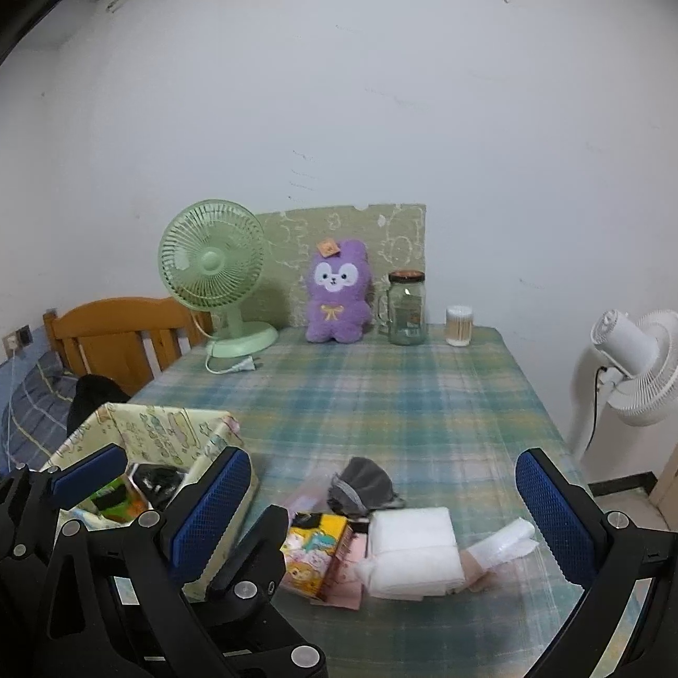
Question: i need to know: does the purple plush toy at 337,300 go farther from the camera or closer to the camera when it's moved to the white folded cloth at 416,553?
Answer: Closer.

Question: in the photo, does the white folded cloth at 416,553 have to go down or up to get to the purple plush toy at 337,300?
Answer: Up.

Question: From the dark grey pouch at 362,483, in which camera directions and by how much does the colourful cartoon packet at 315,553 lie? Left/right, up/down, forward/back please.
Answer: 33 millimetres to the left, 37 millimetres down, 65 millimetres back.

